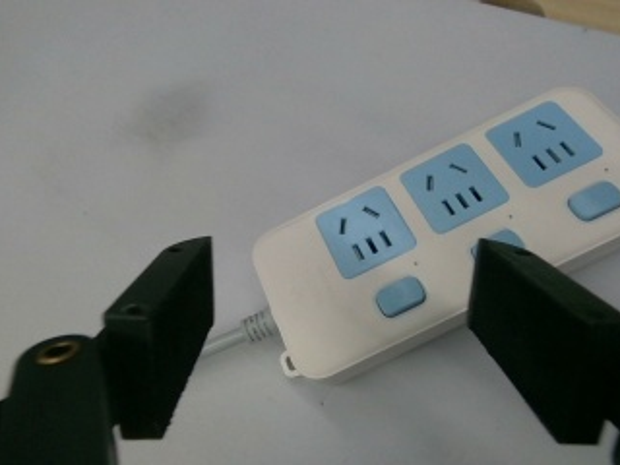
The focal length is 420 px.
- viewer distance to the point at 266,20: 29.7 cm
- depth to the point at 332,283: 17.4 cm
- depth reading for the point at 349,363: 16.0 cm
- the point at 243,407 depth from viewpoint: 18.9 cm
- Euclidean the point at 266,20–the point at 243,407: 25.4 cm
